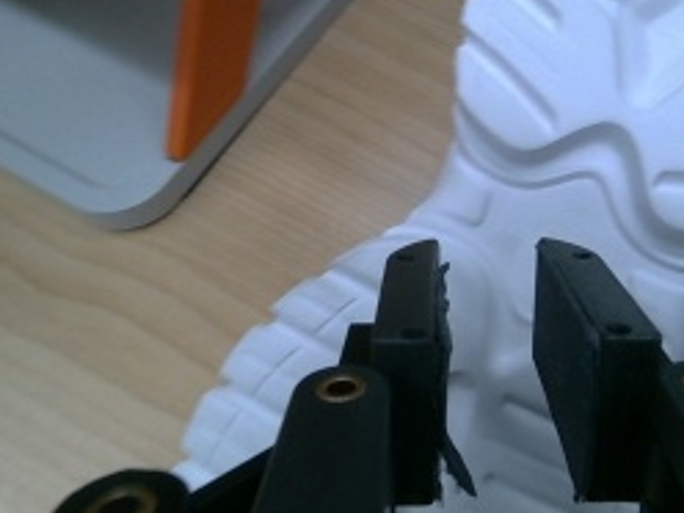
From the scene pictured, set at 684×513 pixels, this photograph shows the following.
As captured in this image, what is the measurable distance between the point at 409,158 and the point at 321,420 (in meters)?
0.18

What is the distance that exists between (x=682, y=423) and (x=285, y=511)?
4.1 cm

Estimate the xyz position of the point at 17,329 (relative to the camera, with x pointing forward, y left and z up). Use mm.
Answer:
(216, 105, -24)

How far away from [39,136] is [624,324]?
221 mm

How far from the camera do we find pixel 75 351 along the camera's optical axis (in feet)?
0.69

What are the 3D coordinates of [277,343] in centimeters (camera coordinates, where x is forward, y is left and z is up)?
(11.5, 1.1, -1.6)

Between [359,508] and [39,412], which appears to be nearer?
[359,508]

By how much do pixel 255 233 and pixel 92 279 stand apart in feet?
0.18

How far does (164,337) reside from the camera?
0.21 m

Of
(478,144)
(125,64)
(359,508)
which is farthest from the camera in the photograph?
(125,64)

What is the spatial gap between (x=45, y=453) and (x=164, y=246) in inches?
2.88

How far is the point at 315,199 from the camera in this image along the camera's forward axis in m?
0.23

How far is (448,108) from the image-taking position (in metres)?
0.24

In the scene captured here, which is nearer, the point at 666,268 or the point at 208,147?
the point at 666,268

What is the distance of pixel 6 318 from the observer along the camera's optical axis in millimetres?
218

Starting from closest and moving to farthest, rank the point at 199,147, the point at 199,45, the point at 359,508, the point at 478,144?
the point at 359,508 < the point at 478,144 < the point at 199,45 < the point at 199,147

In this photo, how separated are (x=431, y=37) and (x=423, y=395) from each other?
0.21 meters

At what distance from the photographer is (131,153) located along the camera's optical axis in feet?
0.74

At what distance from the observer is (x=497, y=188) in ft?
0.50

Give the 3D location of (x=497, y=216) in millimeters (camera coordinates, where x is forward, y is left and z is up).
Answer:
(150, -40, 10)

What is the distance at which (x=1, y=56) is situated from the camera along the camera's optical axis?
9.86 inches

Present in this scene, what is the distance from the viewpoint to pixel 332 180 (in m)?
0.23

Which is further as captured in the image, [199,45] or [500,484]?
[199,45]
